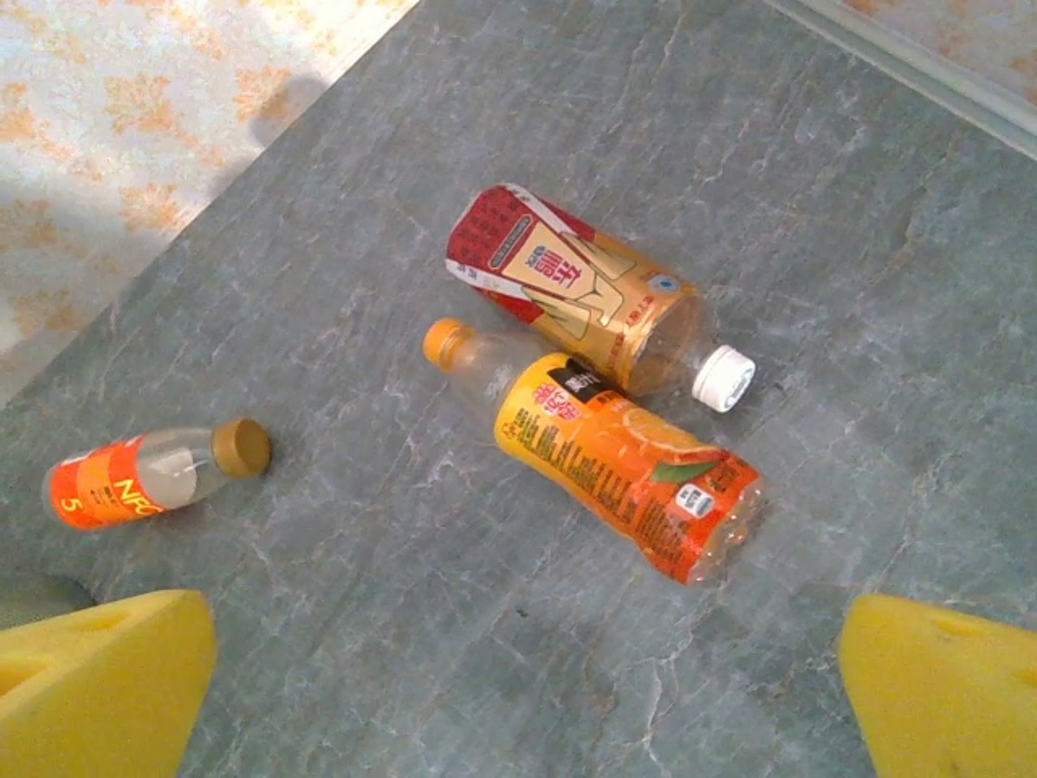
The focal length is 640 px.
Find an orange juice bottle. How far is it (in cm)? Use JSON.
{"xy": [674, 493], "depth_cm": 27.4}
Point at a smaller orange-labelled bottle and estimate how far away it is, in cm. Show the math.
Pixel: (141, 477)
Opposite edges: (45, 503), (268, 440)
Size in the image = √((268 - 45)² + (503 - 440)²) = 232 px
Real size ≈ 16.8 cm
Depth = focal length × real size / size in the image = 640 × 16.8 / 232 = 46.3 cm
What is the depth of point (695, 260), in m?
0.37
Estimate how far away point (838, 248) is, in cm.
34.3
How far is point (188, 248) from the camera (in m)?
0.58
